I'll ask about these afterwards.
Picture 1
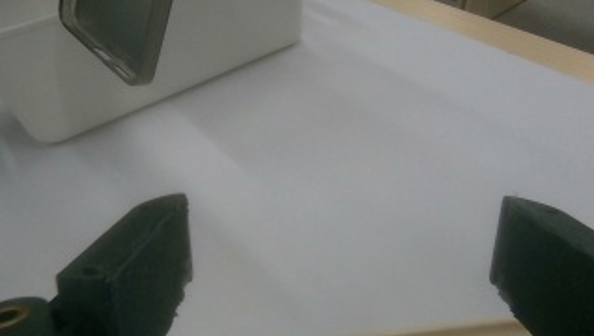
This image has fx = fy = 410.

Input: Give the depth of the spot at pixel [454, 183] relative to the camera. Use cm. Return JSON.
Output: {"value_cm": 27.6}
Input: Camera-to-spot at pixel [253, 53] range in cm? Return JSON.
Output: {"value_cm": 39.0}
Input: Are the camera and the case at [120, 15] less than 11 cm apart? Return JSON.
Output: {"value": false}
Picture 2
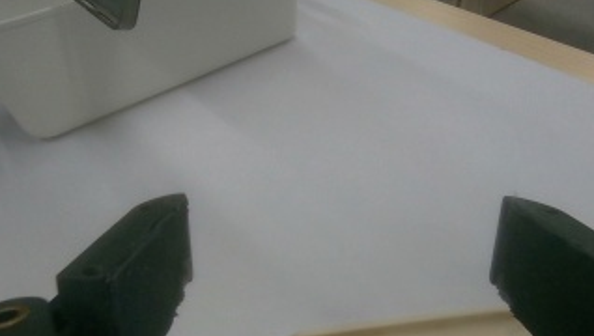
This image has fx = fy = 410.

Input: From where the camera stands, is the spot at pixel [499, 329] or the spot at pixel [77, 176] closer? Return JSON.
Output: {"value": "spot at pixel [499, 329]"}
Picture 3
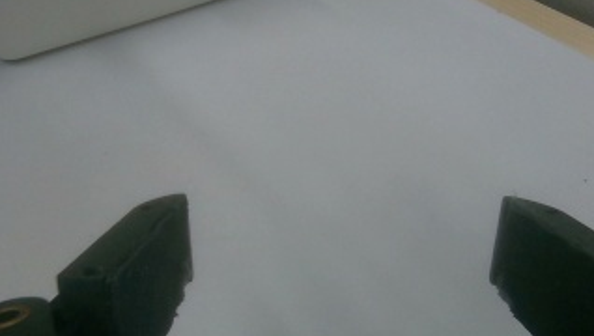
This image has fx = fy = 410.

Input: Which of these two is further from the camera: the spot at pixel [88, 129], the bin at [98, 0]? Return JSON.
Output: {"value": "bin at [98, 0]"}
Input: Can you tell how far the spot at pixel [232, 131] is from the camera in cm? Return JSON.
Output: {"value_cm": 26.9}
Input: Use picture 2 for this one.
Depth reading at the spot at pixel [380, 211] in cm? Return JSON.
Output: {"value_cm": 26.0}
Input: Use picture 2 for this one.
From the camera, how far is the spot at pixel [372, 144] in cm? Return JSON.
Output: {"value_cm": 30.6}
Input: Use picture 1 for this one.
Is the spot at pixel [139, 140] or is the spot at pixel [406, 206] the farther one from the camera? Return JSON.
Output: {"value": "spot at pixel [139, 140]"}
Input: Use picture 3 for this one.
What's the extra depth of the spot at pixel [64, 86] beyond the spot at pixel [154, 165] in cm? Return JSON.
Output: {"value_cm": 4.3}
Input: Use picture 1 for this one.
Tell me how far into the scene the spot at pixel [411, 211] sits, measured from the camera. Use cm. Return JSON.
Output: {"value_cm": 26.0}
